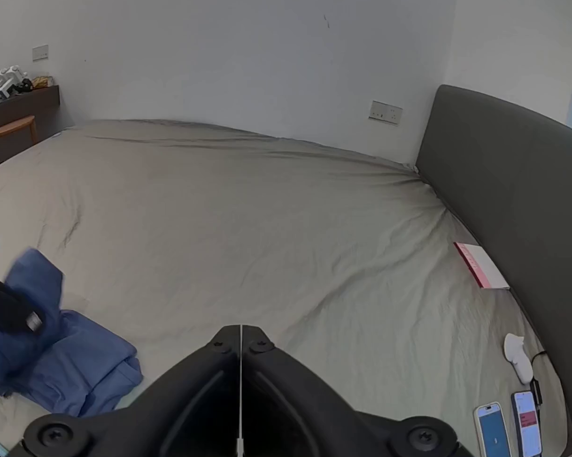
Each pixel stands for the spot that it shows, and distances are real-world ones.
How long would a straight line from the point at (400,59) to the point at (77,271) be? about 1.572 m
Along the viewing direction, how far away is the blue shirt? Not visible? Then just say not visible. about 0.260 m
